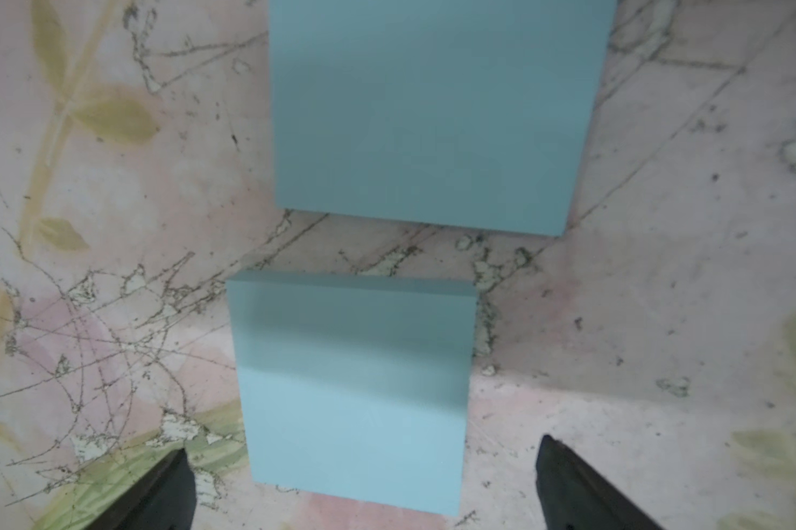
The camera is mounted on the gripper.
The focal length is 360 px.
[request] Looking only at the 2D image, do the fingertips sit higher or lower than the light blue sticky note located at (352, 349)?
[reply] Lower
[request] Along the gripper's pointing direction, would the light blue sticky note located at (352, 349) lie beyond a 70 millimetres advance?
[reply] No
